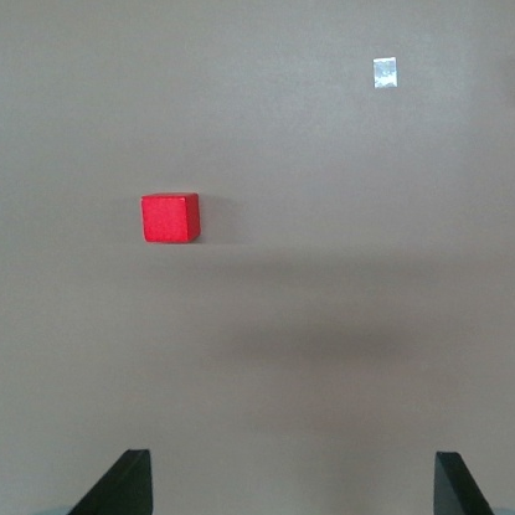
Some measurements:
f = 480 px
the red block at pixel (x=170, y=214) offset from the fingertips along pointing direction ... 358 mm.
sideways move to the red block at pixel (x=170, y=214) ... 155 mm to the left.
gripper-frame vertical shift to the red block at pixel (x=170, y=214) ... 102 mm up.
